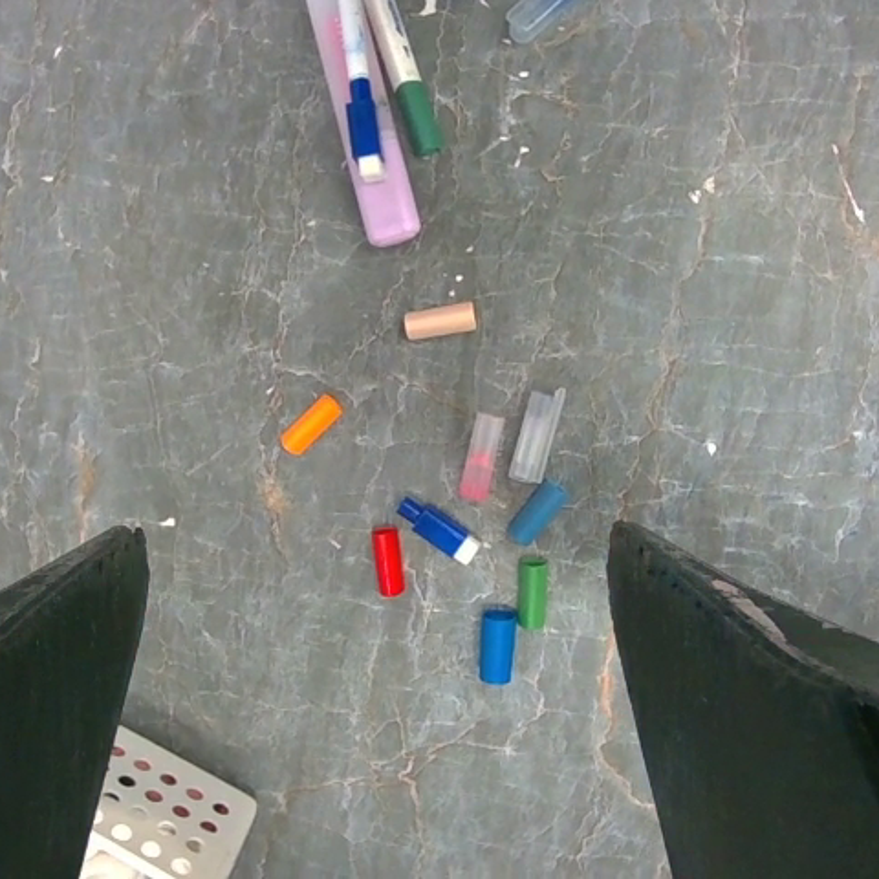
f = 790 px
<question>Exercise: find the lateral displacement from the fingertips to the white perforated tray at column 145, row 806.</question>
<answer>10.7cm left.</answer>
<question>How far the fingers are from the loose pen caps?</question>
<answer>21.2cm.</answer>
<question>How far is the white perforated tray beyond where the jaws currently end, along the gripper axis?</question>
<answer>2.0cm.</answer>
